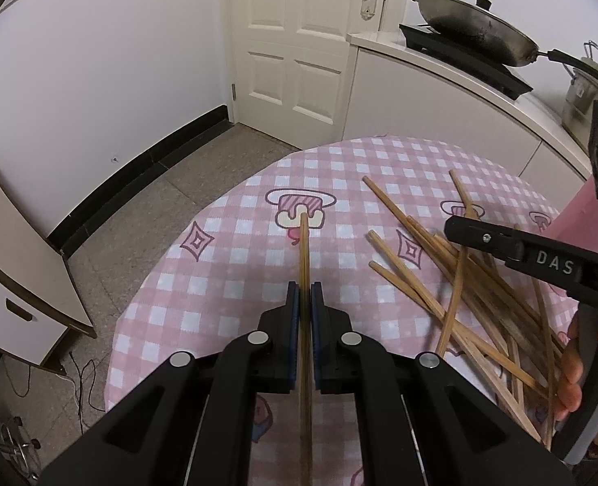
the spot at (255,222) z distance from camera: 179 mm.
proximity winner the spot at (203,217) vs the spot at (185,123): The spot at (203,217).
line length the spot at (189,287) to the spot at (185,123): 1457 mm.
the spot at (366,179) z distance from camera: 205 mm.
